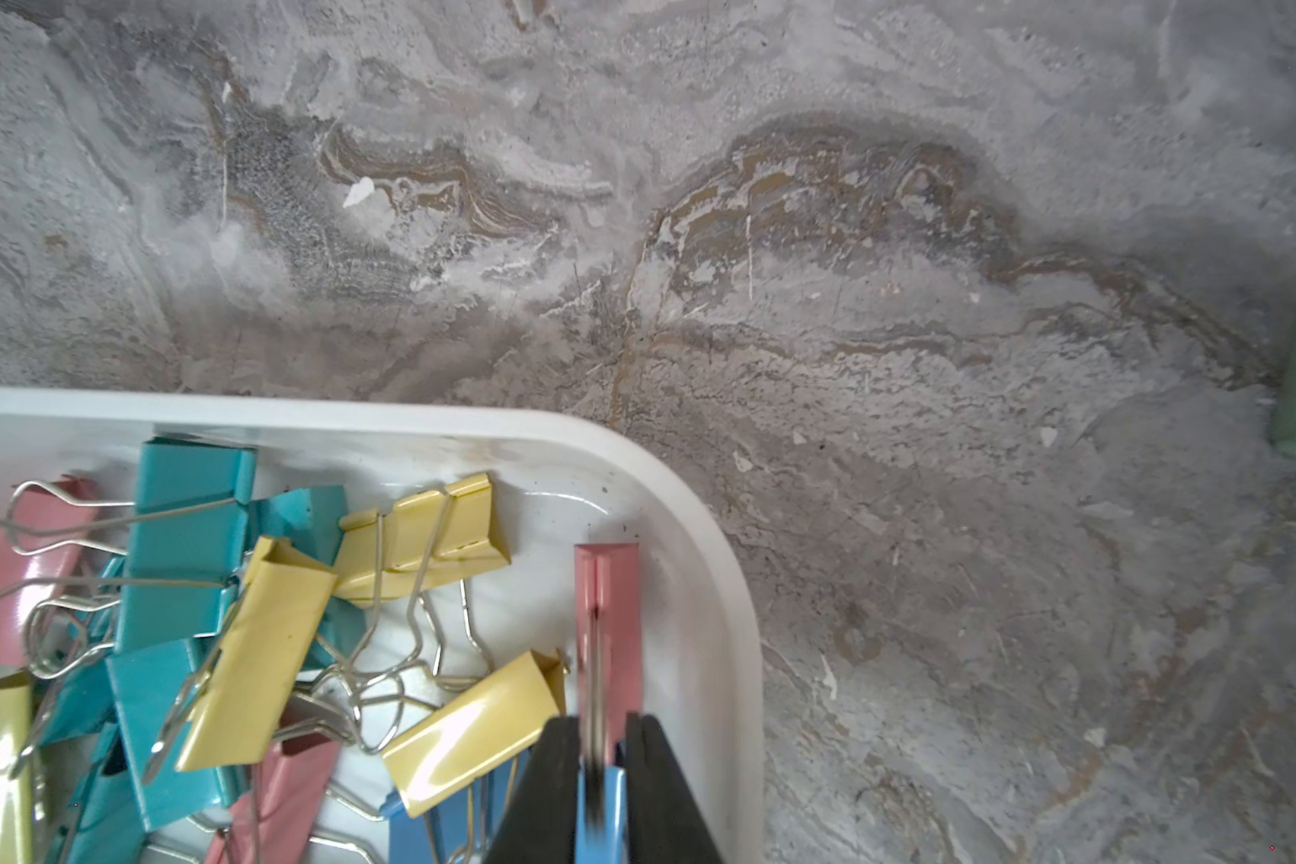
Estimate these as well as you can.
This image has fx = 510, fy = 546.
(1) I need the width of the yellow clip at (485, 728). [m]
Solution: 0.021 m
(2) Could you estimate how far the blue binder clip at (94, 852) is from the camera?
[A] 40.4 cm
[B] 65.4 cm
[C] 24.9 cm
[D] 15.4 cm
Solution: [D] 15.4 cm
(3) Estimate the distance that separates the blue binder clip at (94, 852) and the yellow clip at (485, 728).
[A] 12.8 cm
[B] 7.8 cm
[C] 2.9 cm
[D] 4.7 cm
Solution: [A] 12.8 cm
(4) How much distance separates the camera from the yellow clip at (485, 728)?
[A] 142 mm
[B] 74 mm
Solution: [A] 142 mm
